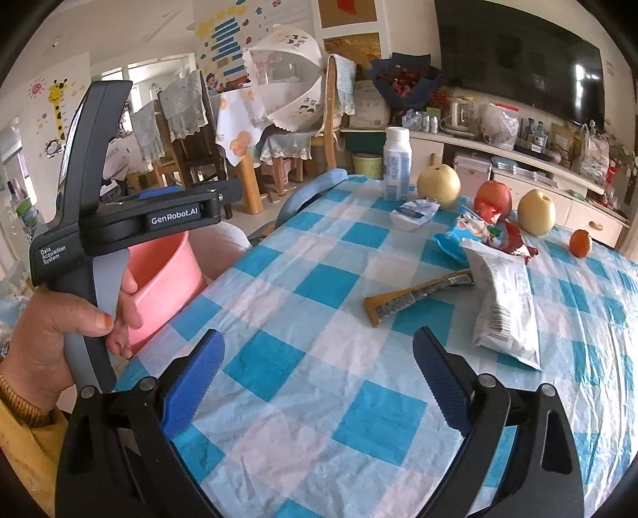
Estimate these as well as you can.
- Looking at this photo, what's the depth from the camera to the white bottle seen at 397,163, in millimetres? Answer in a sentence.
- Measured from the camera, the white bottle seen at 397,163 is 385 millimetres away.
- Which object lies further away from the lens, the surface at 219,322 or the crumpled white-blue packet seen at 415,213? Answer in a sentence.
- In terms of distance to the camera, between the surface at 219,322 and the crumpled white-blue packet seen at 415,213 the larger belongs to the crumpled white-blue packet seen at 415,213.
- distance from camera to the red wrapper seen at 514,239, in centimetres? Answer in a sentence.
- The red wrapper seen at 514,239 is at a depth of 26 centimetres.
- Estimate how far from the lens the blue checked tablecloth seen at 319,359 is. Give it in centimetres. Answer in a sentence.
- The blue checked tablecloth seen at 319,359 appears at a camera distance of 20 centimetres.
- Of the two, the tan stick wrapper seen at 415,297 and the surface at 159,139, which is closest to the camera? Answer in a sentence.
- Comparing the tan stick wrapper seen at 415,297 with the surface at 159,139, the nearer to the camera is the tan stick wrapper seen at 415,297.
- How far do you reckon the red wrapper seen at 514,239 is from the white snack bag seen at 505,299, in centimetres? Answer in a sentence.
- The distance from the red wrapper seen at 514,239 to the white snack bag seen at 505,299 is 15 centimetres.
